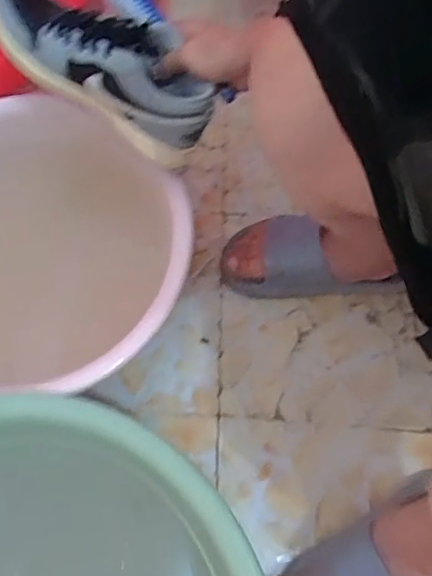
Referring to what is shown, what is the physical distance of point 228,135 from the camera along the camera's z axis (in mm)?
807

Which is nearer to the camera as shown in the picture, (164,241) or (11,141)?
(11,141)

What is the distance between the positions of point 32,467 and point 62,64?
1.416ft

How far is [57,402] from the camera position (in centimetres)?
49.5

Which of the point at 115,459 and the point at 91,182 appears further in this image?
the point at 91,182

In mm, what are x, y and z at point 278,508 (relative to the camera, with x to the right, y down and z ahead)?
(66, 253, 611)

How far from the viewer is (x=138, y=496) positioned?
0.58m

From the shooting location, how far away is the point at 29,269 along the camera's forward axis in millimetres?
771

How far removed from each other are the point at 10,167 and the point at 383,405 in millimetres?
573

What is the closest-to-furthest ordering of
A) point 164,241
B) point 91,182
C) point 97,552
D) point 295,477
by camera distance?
point 97,552 → point 295,477 → point 91,182 → point 164,241

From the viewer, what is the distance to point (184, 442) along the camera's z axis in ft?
2.08

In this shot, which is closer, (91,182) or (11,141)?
(11,141)

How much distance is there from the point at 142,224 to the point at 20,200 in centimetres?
19.1

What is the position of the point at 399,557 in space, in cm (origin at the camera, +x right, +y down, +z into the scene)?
(17.6, 26.9, 54.8)

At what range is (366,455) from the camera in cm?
64.3

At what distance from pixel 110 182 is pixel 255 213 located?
0.22m

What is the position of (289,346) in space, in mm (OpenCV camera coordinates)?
(90, 76, 698)

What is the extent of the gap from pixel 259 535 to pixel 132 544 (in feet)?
0.47

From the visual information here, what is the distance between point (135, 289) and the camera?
851 millimetres

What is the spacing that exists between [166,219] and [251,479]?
0.40 meters

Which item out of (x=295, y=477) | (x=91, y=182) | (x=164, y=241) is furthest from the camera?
(x=164, y=241)

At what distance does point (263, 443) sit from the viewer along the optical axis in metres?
0.64

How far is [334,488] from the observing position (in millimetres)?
625
